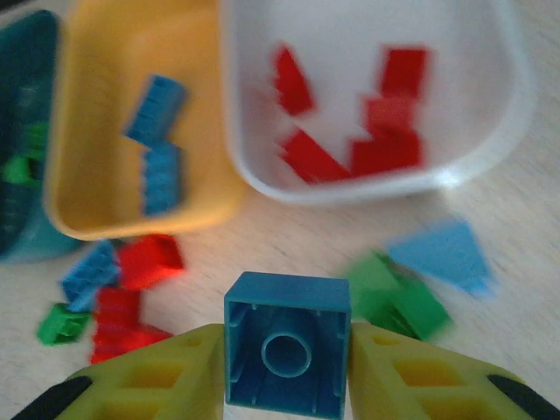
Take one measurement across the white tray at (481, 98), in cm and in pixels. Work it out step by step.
Physical size ≈ 20.1 cm
Edge pixels: (227, 101), (535, 101)
Size in the image = 535 - 227 = 308 px
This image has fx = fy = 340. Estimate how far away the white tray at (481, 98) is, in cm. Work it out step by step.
Distance = focal length * physical size / size in the image = 340 * 20.1 / 308 = 22.2 cm
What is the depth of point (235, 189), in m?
0.25
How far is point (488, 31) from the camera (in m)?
0.20
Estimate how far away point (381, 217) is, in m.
0.24
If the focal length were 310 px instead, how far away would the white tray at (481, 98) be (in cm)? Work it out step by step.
Distance = focal length * physical size / size in the image = 310 * 20.1 / 308 = 20.2 cm
